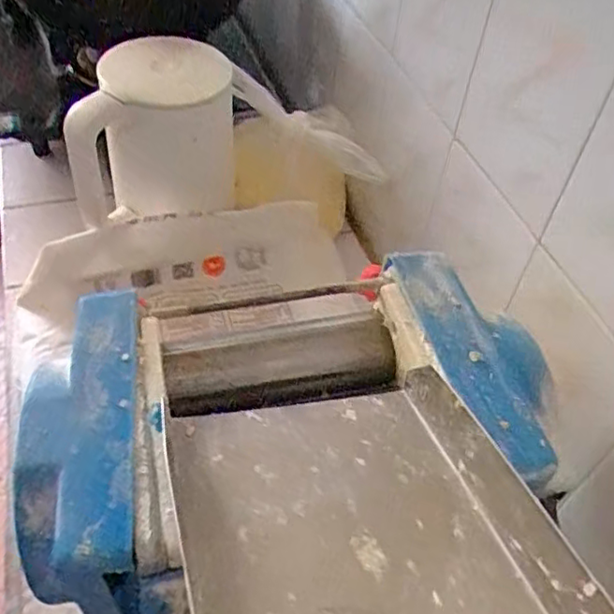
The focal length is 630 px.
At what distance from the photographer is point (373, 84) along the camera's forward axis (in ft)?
2.426

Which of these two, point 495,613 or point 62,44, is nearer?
point 495,613

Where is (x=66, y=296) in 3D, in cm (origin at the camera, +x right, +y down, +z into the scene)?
(-27.3, -1.2, 71.8)

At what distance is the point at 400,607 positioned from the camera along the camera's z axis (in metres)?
0.293

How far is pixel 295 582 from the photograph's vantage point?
29.7 centimetres

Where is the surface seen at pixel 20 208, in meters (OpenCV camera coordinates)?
(-0.397, -0.137, 0.875)

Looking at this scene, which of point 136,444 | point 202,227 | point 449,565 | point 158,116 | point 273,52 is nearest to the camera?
point 449,565

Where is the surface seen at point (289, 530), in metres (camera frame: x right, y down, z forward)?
(-0.009, 0.114, 0.323)

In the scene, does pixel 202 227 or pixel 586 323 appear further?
pixel 202 227

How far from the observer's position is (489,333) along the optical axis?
412 millimetres

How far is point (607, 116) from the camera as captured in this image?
0.429 metres

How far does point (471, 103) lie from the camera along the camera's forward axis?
0.542 meters

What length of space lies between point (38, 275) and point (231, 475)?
1.524 feet

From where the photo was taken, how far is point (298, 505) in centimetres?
33.5

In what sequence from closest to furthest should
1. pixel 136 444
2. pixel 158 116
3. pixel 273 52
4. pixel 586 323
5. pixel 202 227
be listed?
pixel 136 444, pixel 586 323, pixel 158 116, pixel 202 227, pixel 273 52

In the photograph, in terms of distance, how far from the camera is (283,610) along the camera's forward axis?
0.285 m

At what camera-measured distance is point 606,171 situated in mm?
432

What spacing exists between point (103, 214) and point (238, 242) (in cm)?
15.3

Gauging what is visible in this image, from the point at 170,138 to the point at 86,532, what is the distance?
425 millimetres

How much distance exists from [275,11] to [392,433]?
744 millimetres

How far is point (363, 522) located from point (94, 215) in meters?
0.489

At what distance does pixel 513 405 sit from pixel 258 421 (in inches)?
6.05

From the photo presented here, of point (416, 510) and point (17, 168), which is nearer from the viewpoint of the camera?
point (416, 510)
